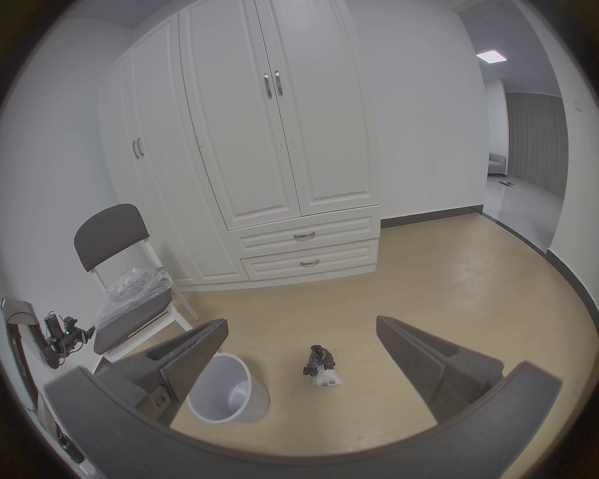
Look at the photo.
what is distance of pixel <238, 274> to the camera 98.2 cm
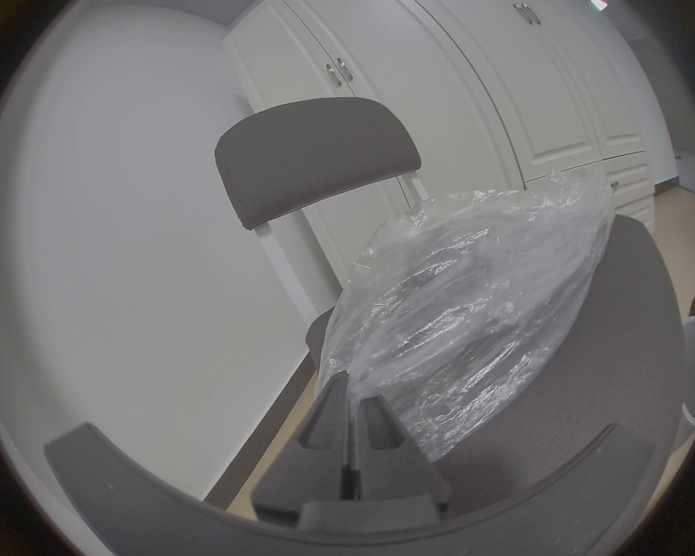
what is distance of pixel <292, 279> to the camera 29.6 cm
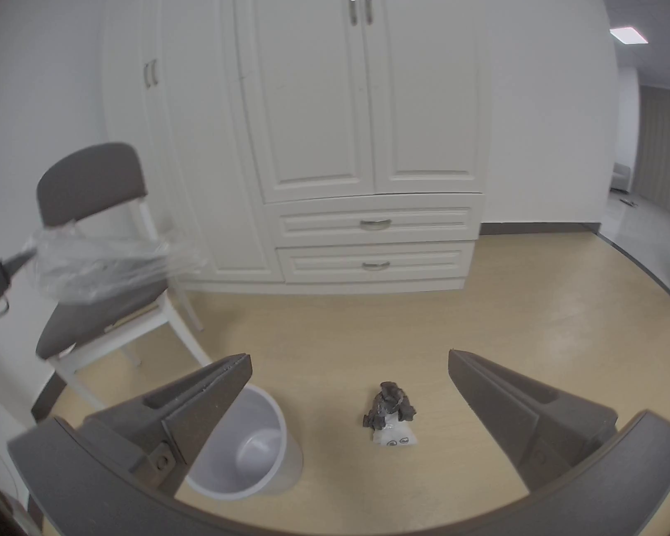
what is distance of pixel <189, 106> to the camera 55.3 cm
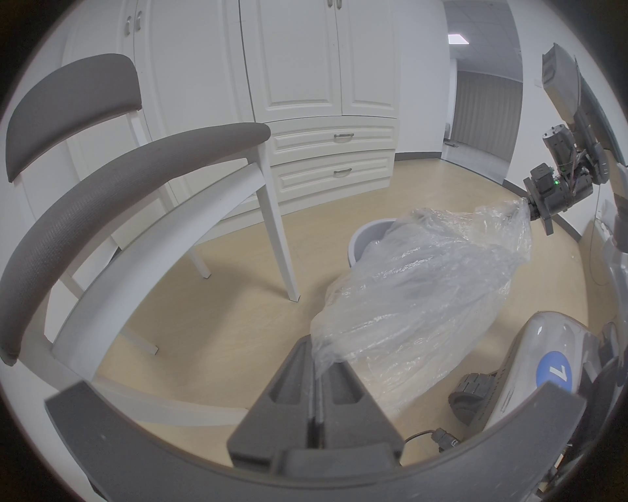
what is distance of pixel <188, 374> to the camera 32.2 cm
